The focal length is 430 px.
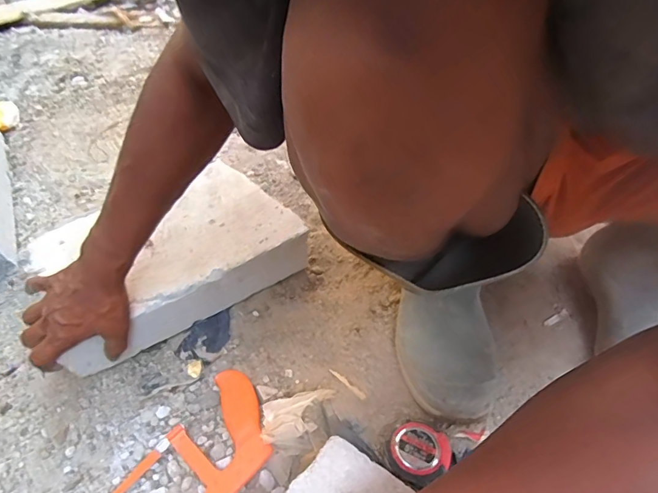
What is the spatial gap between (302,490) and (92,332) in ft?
0.89

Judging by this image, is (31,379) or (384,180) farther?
(31,379)

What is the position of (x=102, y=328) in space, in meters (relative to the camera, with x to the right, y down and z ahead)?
(-0.243, 0.089, 0.449)

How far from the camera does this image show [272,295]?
0.59 metres

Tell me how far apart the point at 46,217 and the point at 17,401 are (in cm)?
31.4

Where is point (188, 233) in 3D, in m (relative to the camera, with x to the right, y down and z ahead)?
(-0.186, -0.016, 0.562)

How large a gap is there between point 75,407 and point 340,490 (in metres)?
0.34

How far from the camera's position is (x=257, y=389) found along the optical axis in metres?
0.50

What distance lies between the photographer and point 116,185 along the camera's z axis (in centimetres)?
39.4

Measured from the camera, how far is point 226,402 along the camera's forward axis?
0.48 metres

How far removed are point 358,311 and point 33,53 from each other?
1.03 m

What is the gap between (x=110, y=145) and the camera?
2.643 ft

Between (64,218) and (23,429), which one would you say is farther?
(64,218)

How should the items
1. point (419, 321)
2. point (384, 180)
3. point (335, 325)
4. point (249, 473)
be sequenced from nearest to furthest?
point (384, 180) → point (249, 473) → point (419, 321) → point (335, 325)

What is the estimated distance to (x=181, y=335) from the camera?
553 mm

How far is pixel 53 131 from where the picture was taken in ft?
2.73

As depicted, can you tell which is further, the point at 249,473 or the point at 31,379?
the point at 31,379

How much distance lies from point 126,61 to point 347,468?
40.15 inches

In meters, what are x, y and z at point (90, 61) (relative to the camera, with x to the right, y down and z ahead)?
(-0.555, -0.426, 1.001)

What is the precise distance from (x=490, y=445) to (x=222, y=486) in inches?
11.06

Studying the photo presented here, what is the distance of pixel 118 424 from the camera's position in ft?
1.57

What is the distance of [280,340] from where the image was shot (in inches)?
21.52

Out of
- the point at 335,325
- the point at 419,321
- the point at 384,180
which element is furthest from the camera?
the point at 335,325
